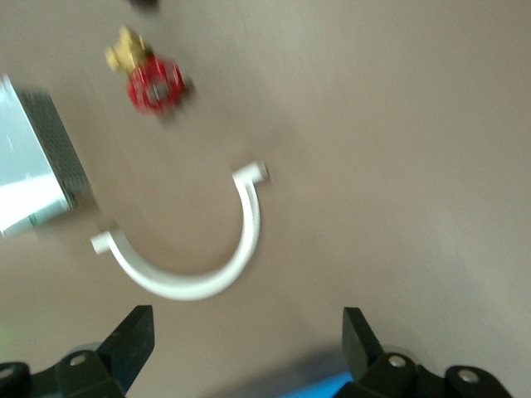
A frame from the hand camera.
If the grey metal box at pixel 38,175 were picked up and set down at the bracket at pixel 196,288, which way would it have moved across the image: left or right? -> right
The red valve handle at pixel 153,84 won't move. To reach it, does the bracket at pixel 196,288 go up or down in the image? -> up
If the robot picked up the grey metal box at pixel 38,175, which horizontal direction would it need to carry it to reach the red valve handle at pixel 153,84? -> right
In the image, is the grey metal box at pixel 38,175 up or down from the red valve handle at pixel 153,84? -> down
